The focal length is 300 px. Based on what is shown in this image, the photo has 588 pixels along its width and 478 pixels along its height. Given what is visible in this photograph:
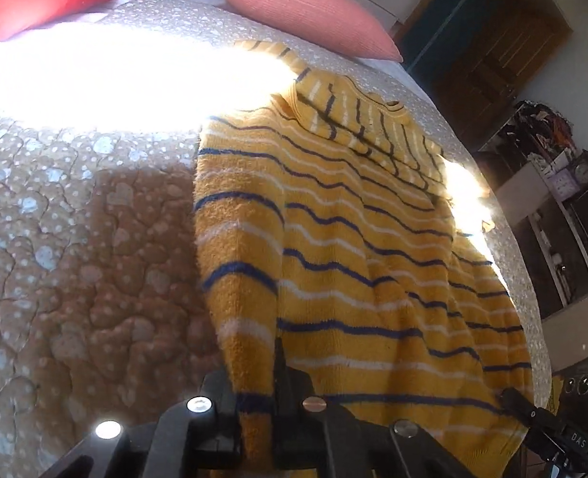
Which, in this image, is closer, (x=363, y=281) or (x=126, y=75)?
(x=363, y=281)

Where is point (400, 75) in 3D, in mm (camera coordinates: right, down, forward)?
(360, -534, 821)

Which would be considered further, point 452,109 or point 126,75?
point 452,109

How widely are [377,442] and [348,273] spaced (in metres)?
0.130

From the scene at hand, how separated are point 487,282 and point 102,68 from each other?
0.450 metres

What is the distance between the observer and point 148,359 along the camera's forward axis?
109 millimetres

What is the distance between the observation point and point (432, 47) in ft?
8.301

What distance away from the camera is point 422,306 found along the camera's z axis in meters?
0.207

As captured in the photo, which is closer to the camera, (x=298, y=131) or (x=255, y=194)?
(x=255, y=194)

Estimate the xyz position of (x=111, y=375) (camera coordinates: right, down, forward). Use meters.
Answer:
(-0.075, 0.056, 0.097)

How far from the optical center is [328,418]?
6.8cm

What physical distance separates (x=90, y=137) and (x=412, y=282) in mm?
261

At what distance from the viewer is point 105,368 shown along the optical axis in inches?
3.81

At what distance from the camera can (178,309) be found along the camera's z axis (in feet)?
0.426

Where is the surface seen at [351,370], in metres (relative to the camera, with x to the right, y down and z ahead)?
(0.031, 0.067, 0.142)

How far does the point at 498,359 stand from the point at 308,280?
20.1cm

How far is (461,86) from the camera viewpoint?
2459mm

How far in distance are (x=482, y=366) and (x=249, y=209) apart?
0.230 metres

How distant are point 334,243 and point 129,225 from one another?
129 mm

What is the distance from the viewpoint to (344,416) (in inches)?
2.75

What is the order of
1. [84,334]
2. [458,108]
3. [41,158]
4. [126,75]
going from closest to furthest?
1. [84,334]
2. [41,158]
3. [126,75]
4. [458,108]

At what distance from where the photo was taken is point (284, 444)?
62 millimetres

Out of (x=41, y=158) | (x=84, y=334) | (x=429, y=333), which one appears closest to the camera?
(x=84, y=334)
